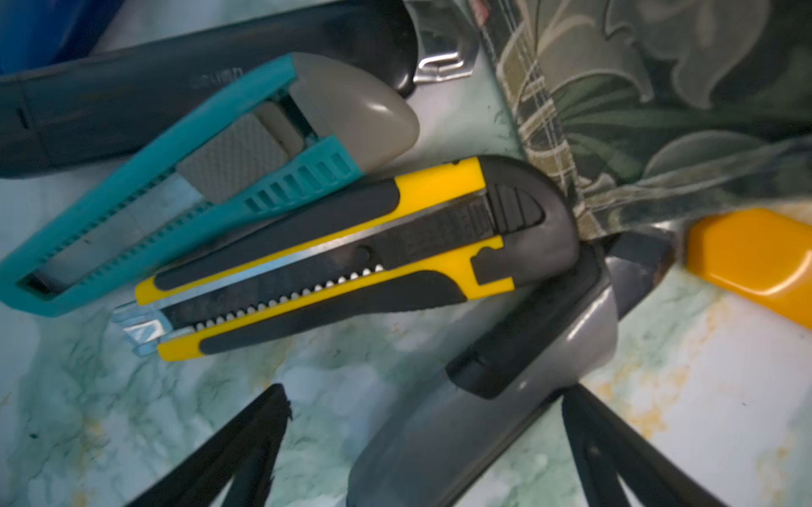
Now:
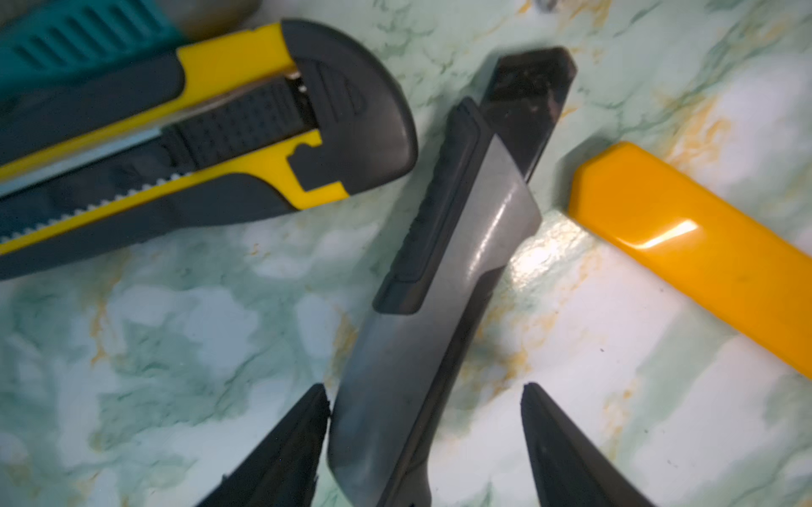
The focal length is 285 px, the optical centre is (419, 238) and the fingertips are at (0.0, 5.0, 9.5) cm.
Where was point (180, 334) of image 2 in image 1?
[328, 409]
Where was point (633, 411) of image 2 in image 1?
[793, 471]
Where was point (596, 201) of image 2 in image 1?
[719, 258]
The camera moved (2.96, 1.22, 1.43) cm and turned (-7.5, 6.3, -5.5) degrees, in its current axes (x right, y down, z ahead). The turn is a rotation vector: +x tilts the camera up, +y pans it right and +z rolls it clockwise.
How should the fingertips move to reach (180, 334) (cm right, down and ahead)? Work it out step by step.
Match in image 1: (328, 409)
Lens distortion: small
Corrected for the turn = (328, 409) rotated by (7.5, -6.3, 5.5) degrees = (285, 357)
Shift in x = 285 - 180 = 105 px
Pixels from centre = 285 - 419 = -134 px
Depth = (focal length · move right - pixels from centre · move ahead) / shift = (285 · 2.96 - (-134) · 1.43) / 105 = (843.6 - (-191.62)) / 105 = 1035.22 / 105 = 9.9 cm
Right of the camera = (x - centre x) · depth / focal length = (180 - 419) · 9.9 / 285 = -8.3 cm
Down from the camera = (y - centre y) · depth / focal length = (334 - 238) · 9.9 / 285 = 3.3 cm
Offset = (right, down, depth) - fingertips = (-8.3, 3.3, 9.9) - (0.0, 5.0, 9.5) = (-8.3, -1.7, 0.4) cm
Would the fingertips close on that exact spot? no
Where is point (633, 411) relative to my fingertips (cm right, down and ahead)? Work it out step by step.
Match in image 1: (793, 471)
Lens distortion: small
Corrected for the turn = (793, 471) rotated by (7.5, -6.3, 5.5) degrees = (675, 419)
Shift in x = 675 - 633 = 42 px
Pixels from centre = 675 - 419 = 256 px
Depth = (focal length · move right - pixels from centre · move ahead) / shift = (285 · 2.96 - 256 · 1.43) / 42 = (843.6 - 366.08) / 42 = 477.52 / 42 = 11.4 cm
Right of the camera ≈ 8.6 cm
Down from the camera ≈ 6.5 cm
Offset = (right, down, depth) - fingertips = (8.6, 6.5, 11.4) - (0.0, 5.0, 9.5) = (8.6, 1.5, 1.9) cm
Would the fingertips close on that exact spot? no
